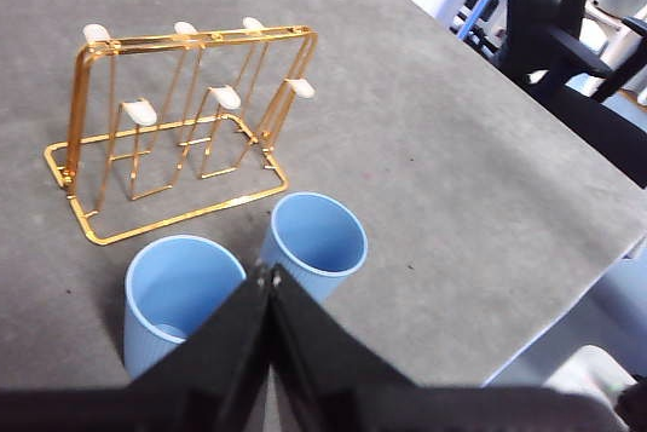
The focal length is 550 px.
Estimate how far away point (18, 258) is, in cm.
46.4
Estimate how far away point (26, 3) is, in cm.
70.0
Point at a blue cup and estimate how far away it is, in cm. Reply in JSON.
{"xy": [180, 276], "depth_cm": 41.4}
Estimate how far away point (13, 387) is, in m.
0.395
